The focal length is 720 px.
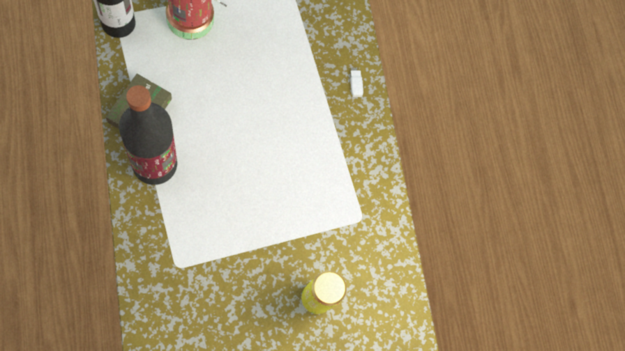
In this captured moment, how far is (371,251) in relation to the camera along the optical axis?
1237mm

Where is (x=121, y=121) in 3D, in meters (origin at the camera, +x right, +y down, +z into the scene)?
(-0.273, -0.077, 1.036)

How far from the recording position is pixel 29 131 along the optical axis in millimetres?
2116

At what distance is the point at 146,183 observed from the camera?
3.985 ft

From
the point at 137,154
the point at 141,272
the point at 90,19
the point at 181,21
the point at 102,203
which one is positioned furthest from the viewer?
the point at 90,19

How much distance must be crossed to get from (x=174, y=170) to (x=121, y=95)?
0.158 m

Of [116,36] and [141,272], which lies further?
[116,36]

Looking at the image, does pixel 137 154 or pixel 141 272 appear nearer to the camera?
pixel 137 154

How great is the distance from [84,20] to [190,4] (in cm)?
117.8

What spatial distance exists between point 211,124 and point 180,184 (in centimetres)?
12.1

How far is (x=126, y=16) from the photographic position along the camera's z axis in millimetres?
1227

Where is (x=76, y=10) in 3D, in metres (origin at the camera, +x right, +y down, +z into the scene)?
(-0.733, -0.512, 2.242)

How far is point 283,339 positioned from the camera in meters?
1.176

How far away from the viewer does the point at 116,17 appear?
3.983 ft

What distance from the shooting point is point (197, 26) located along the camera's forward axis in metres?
1.271

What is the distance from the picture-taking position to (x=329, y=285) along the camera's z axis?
107.6cm

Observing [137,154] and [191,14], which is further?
[191,14]

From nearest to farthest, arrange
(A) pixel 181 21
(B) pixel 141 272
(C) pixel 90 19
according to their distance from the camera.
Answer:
(B) pixel 141 272 < (A) pixel 181 21 < (C) pixel 90 19

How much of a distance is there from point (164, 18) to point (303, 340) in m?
0.622

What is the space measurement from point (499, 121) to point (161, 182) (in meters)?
1.427

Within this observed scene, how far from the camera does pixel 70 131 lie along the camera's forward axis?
83.97 inches

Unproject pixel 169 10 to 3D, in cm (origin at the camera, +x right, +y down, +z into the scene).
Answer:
(-25.3, -29.2, 127.3)

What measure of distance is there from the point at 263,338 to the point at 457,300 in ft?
3.641
